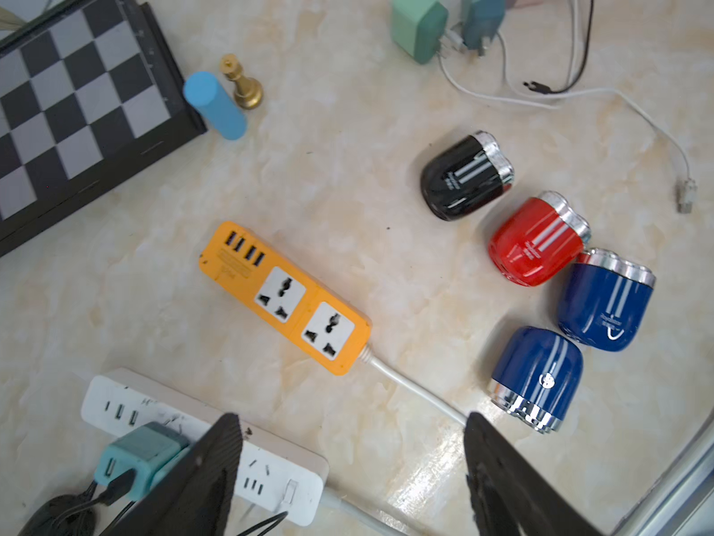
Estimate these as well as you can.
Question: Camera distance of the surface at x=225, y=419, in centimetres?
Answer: 8.9 centimetres

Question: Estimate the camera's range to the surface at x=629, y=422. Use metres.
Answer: 0.254 metres

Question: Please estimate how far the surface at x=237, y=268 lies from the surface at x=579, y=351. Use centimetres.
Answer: 28.2 centimetres

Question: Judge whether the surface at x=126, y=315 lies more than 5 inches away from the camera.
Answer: yes

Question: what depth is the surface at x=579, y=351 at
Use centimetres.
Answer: 23.5 centimetres

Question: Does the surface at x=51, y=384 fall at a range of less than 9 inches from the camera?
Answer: no

